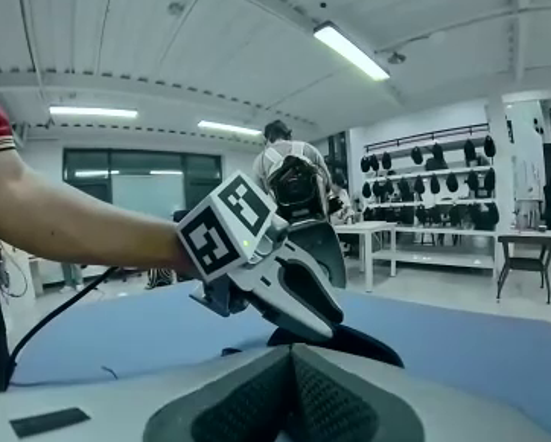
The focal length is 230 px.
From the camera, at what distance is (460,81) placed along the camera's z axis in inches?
102.23

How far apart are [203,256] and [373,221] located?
3.542 metres

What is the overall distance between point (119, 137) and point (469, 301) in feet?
20.493

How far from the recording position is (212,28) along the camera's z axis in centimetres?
206.7

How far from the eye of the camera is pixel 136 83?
9.333 ft

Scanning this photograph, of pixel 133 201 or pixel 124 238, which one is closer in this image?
pixel 124 238

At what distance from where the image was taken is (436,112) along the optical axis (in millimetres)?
3307

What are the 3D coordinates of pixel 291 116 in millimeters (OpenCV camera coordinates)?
(301, -2093, 4384)

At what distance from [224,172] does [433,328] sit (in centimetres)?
520.4

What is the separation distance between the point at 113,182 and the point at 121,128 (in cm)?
109.4

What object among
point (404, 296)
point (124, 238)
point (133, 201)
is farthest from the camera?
point (133, 201)

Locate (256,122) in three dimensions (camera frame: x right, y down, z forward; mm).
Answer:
(-392, -1956, 4398)

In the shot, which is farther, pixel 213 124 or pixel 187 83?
pixel 213 124

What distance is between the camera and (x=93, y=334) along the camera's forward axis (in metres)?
0.326

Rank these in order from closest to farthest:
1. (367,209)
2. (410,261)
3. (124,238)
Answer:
(124,238) → (410,261) → (367,209)

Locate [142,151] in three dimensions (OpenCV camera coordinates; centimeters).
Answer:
(-285.1, -148.8, 449.8)

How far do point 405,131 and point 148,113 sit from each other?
4.685m

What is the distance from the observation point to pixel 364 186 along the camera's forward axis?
365.8 centimetres

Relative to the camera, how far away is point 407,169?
10.375 feet

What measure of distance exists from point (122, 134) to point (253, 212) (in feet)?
17.553

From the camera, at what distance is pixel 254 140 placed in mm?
5218

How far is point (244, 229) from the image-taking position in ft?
0.651

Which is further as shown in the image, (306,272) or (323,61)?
(323,61)
